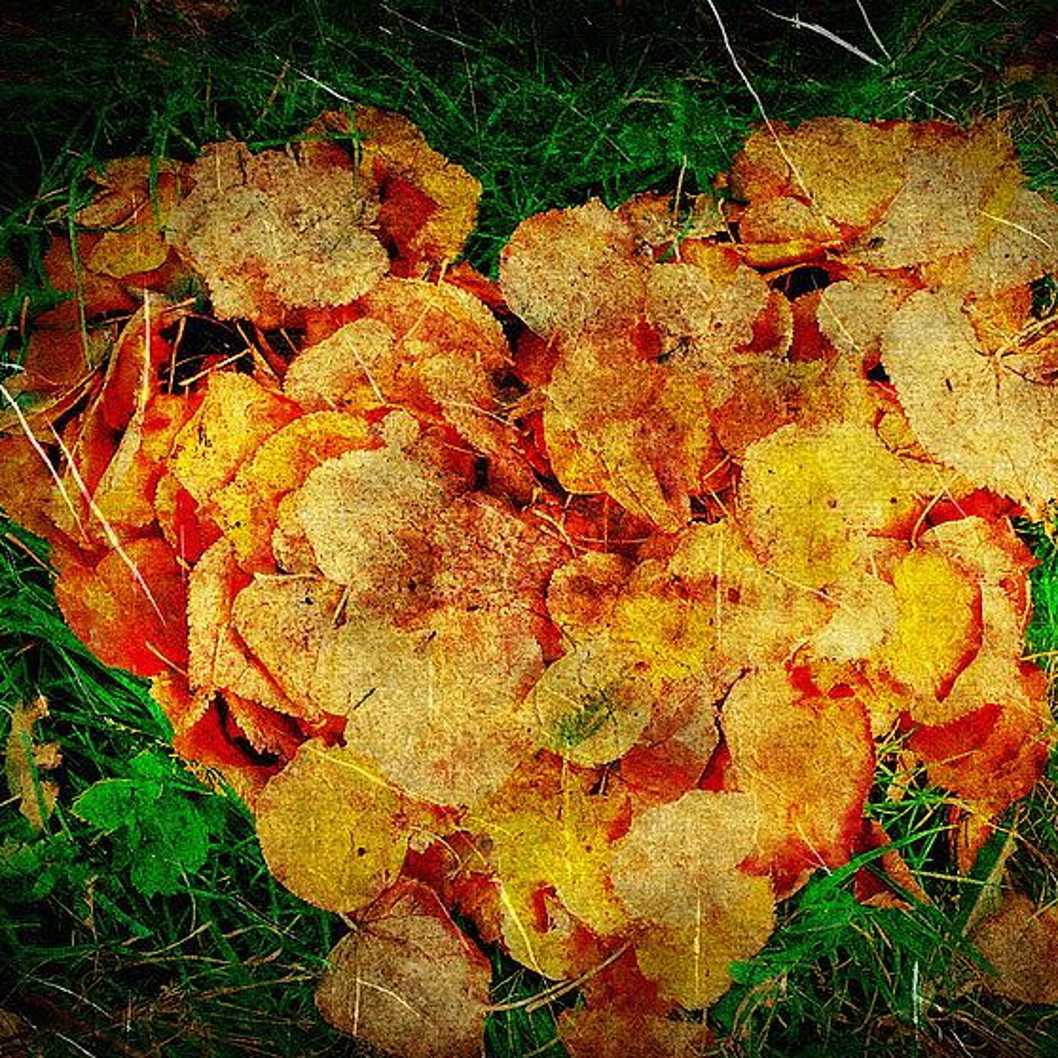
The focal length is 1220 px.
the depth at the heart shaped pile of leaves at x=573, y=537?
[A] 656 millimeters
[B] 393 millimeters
B
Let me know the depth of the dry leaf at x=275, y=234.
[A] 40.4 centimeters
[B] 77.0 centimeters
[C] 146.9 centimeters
A
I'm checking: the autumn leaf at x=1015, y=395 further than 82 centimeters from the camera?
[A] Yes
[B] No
B
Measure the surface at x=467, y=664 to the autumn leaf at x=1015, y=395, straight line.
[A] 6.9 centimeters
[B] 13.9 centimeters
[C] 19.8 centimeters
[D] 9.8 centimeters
C
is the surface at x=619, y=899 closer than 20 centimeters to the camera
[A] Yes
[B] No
B
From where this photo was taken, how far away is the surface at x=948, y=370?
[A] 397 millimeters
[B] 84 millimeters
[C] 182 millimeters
A
